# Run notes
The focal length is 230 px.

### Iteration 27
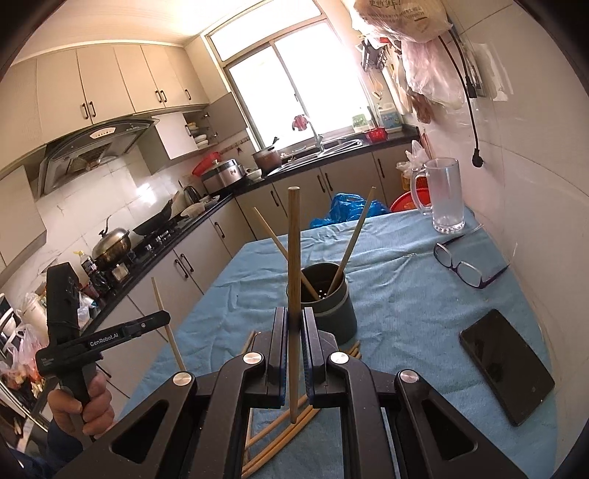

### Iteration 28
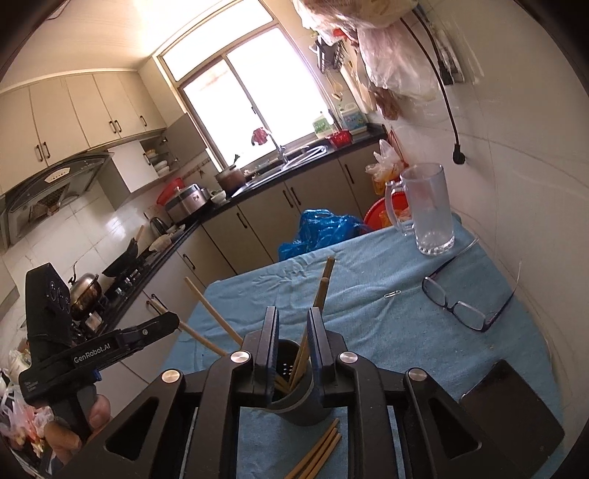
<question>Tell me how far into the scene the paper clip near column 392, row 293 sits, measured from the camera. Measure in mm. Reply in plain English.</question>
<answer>The depth is 335mm.</answer>
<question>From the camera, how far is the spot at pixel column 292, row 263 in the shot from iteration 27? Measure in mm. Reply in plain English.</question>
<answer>Somewhere near 105mm.</answer>
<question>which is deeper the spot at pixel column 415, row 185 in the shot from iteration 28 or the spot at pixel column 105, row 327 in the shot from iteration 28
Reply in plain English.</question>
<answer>The spot at pixel column 105, row 327 in the shot from iteration 28, I'd say.</answer>
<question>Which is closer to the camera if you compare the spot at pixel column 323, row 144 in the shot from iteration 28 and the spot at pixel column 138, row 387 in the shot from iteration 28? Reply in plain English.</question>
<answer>That would be the spot at pixel column 138, row 387 in the shot from iteration 28.</answer>
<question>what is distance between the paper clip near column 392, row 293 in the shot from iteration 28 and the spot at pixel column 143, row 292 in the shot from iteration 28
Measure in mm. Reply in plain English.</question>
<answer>Best guess: 1166mm.</answer>
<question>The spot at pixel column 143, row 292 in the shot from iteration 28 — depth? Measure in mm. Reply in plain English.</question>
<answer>That's 1005mm.</answer>
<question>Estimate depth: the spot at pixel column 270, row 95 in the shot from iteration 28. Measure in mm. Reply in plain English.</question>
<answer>It's about 1580mm away.</answer>
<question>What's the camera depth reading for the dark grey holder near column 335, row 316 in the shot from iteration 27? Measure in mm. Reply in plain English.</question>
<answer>About 276mm.</answer>
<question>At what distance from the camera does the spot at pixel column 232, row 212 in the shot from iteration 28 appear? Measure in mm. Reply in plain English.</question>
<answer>Approximately 1528mm.</answer>
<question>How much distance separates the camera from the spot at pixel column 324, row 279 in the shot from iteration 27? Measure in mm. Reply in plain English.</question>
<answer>320mm, roughly.</answer>
